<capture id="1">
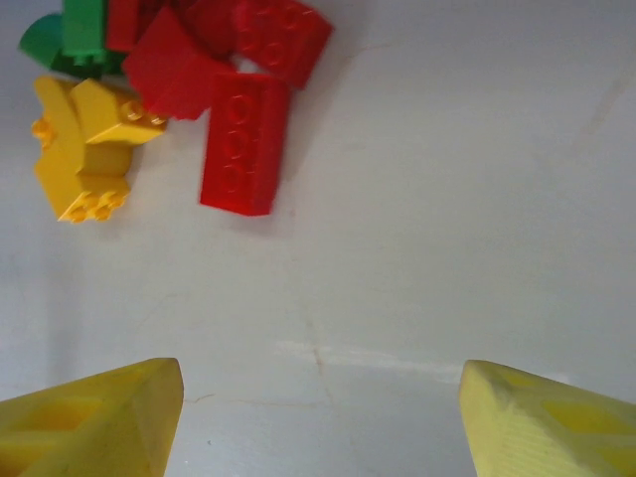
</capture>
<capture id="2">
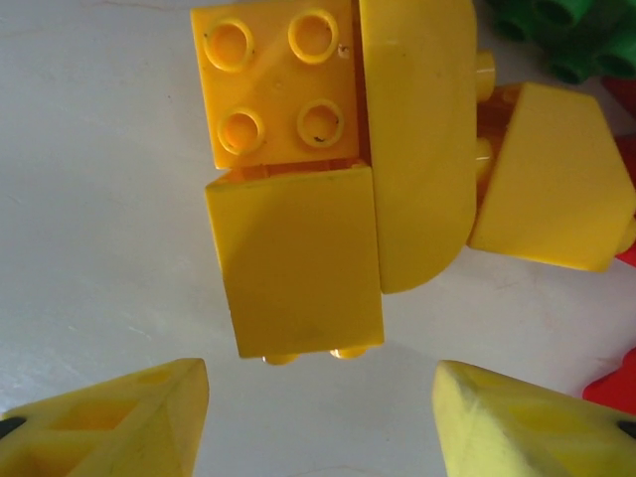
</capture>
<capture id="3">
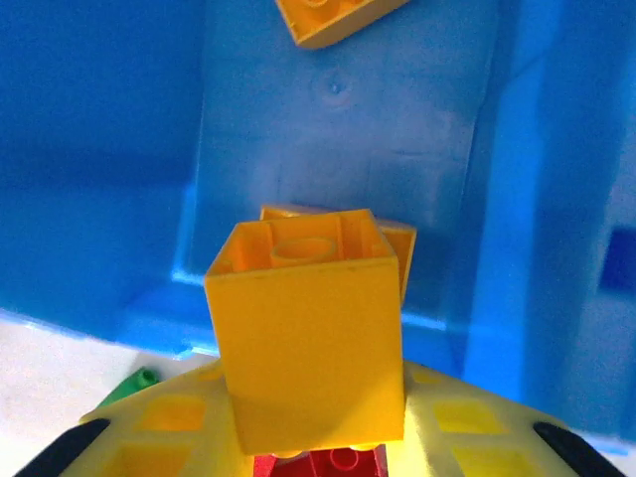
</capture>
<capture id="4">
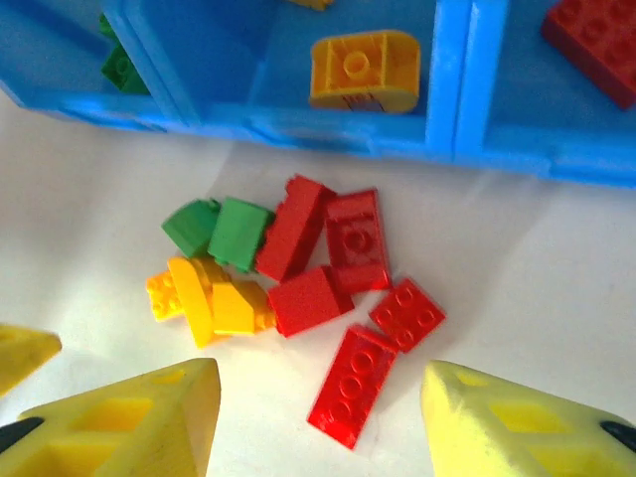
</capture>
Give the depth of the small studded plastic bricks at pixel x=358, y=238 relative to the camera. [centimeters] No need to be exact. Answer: ~23 cm
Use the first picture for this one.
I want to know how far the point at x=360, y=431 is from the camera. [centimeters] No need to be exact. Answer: ~19 cm
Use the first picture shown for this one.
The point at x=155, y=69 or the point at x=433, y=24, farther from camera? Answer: The point at x=155, y=69
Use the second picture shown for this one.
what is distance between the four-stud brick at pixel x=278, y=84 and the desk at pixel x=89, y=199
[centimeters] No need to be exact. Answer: ~6 cm
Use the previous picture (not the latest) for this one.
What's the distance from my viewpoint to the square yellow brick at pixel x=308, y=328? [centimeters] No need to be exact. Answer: ~7 cm
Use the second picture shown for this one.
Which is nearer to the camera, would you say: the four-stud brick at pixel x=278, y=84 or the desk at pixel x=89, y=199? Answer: The four-stud brick
